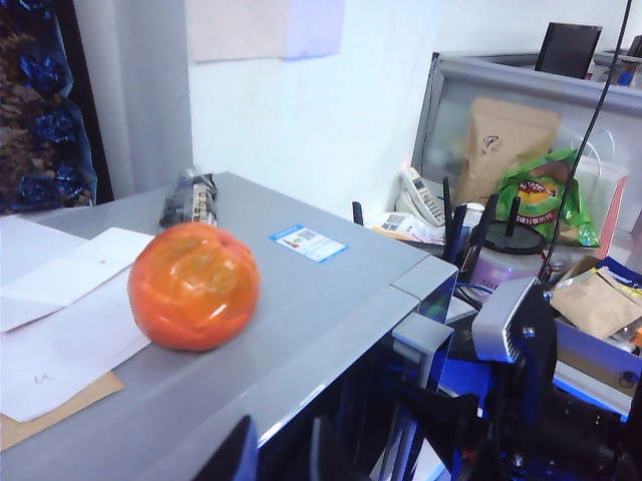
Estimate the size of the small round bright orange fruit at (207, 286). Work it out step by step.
Physical span: about 7.3 cm
Opposite edges: (128, 286), (258, 286)
Apparent span = 258 - 128 = 130 px
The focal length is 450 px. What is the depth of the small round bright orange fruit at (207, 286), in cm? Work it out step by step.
Depth = focal length * physical span / apparent span = 450 * 7.3 / 130 = 25.3 cm
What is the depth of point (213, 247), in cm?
26.4
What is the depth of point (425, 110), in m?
1.15
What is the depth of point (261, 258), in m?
0.39
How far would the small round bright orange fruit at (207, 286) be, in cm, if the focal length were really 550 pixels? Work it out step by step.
Depth = focal length * physical span / apparent span = 550 * 7.3 / 130 = 30.9 cm
